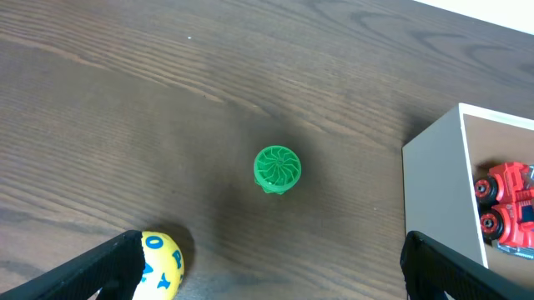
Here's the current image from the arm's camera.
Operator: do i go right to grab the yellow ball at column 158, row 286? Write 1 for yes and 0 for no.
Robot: 0
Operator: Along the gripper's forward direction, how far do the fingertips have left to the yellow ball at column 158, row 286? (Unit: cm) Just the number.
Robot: 6.6
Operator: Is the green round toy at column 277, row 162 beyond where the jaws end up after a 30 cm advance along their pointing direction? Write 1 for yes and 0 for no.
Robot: 0
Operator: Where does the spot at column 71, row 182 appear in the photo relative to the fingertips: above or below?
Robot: above
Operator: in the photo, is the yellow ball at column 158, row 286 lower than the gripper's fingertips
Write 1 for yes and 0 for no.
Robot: 1
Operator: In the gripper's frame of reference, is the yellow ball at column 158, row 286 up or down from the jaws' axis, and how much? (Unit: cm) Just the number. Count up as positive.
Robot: -10.9
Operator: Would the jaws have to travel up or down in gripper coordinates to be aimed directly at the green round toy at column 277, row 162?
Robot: down
